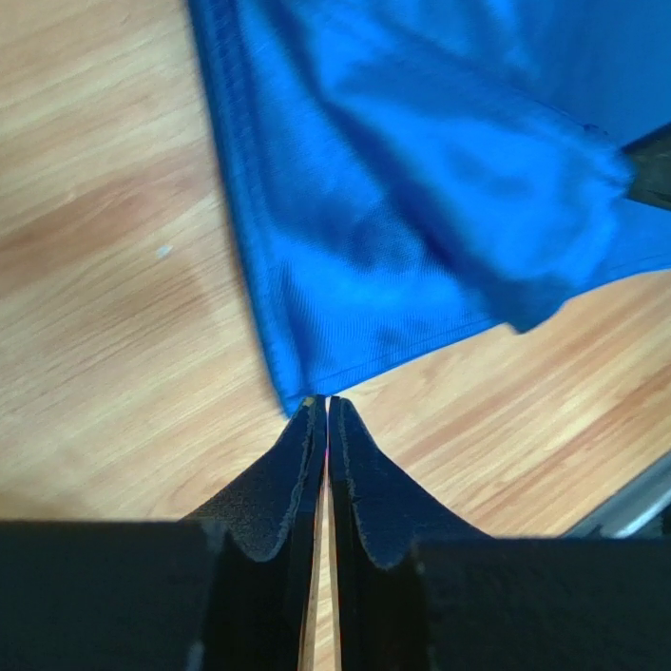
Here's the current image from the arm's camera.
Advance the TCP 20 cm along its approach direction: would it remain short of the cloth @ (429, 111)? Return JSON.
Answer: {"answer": false}
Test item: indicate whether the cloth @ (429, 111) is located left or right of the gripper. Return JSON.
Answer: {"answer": "right"}
